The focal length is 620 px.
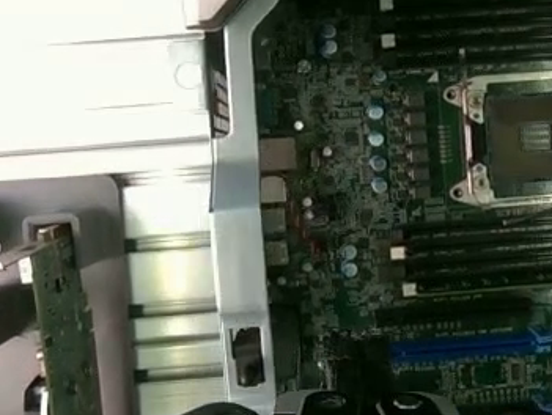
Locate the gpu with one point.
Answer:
[66,341]

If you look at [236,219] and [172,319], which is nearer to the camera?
[236,219]

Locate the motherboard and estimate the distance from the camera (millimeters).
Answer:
(529,214), 345 millimeters

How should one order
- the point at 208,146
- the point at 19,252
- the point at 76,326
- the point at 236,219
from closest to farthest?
1. the point at 236,219
2. the point at 19,252
3. the point at 76,326
4. the point at 208,146

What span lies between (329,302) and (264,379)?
0.151 meters

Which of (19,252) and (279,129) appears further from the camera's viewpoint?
(279,129)

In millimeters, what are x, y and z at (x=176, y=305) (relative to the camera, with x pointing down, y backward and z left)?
(59, -381, 59)

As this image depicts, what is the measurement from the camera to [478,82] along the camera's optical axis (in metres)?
0.341

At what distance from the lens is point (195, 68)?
0.368 metres

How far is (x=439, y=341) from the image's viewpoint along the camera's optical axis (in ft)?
1.161

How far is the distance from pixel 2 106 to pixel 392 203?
0.238 metres

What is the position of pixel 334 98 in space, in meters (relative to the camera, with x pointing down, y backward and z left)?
(-0.062, -0.347, -0.033)

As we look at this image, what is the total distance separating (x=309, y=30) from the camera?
1.131 ft

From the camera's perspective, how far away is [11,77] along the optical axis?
1.232ft

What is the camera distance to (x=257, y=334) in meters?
0.209

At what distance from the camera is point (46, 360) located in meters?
0.300

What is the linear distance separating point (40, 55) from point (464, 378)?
31.3 centimetres

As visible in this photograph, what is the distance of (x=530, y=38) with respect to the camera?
337 mm
